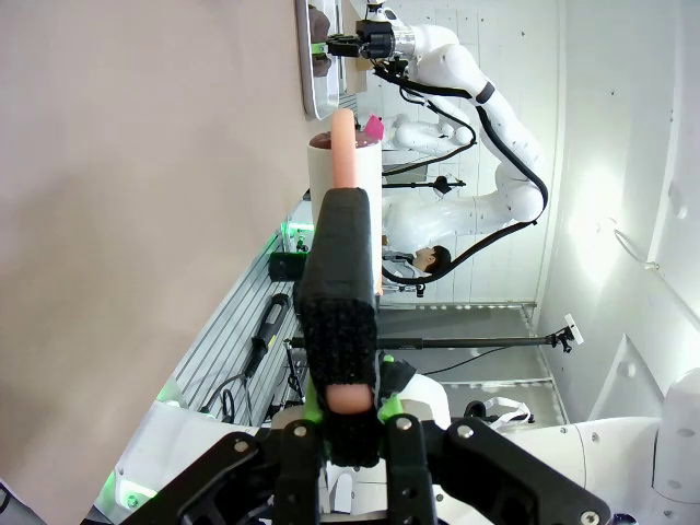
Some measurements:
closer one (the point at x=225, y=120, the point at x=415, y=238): point at x=225, y=120
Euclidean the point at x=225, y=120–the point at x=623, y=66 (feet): 10.9
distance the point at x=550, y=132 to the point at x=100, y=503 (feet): 15.0
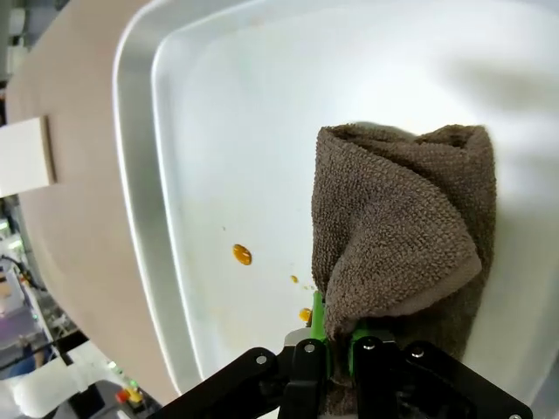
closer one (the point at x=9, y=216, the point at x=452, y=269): point at x=452, y=269
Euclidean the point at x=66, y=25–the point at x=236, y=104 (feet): 1.0
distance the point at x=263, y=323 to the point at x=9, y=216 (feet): 8.0
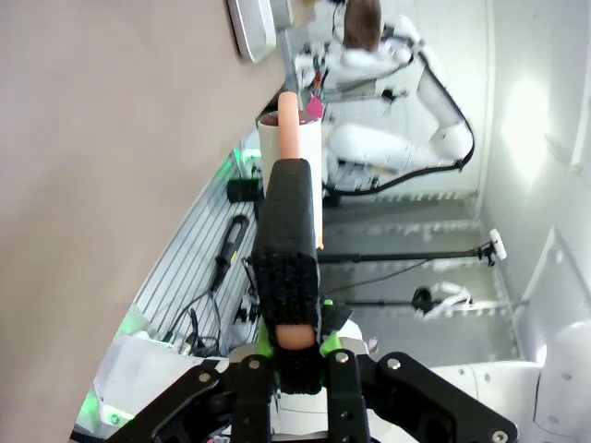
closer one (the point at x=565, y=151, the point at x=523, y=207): point at x=565, y=151
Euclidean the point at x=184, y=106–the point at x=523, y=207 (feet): 11.4
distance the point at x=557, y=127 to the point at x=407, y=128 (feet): 6.7
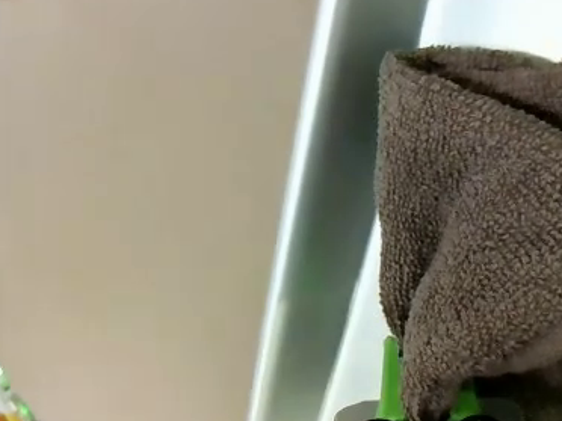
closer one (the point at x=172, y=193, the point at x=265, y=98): point at x=265, y=98
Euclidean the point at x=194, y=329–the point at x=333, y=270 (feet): 0.3
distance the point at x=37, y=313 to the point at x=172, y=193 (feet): 0.6
